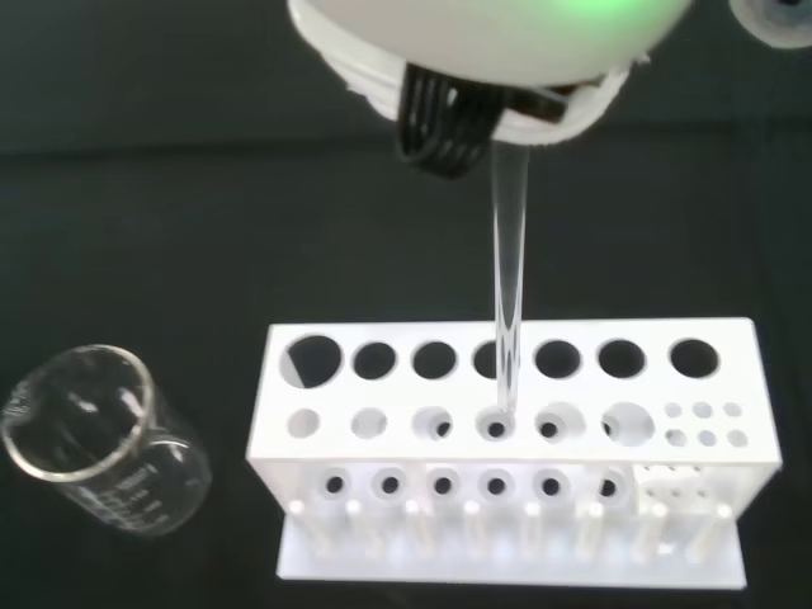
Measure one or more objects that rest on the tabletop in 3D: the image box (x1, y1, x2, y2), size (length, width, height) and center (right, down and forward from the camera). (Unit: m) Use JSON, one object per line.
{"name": "white test tube rack", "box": [247, 318, 780, 589], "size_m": [0.234, 0.138, 0.091], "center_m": [0.047, 0.059, 0.391]}

